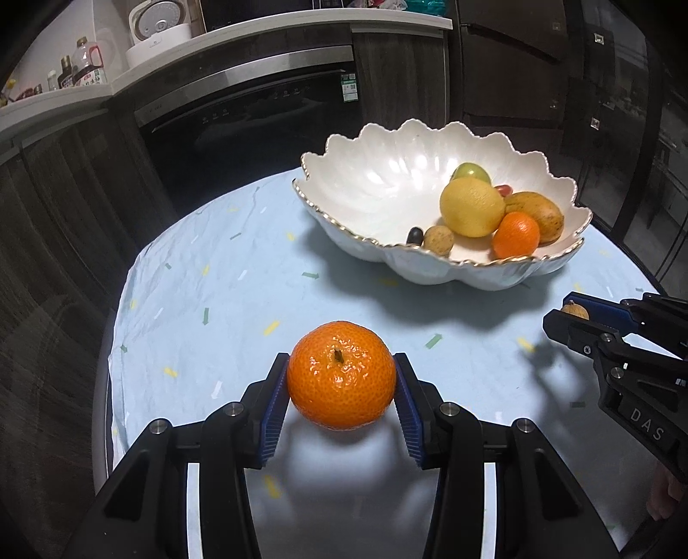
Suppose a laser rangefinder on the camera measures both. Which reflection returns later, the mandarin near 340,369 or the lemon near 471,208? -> The lemon.
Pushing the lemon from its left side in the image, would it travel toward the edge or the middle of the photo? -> The edge.
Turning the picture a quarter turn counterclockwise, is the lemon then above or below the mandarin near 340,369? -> Above.
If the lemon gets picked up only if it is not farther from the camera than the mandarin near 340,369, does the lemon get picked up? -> No.
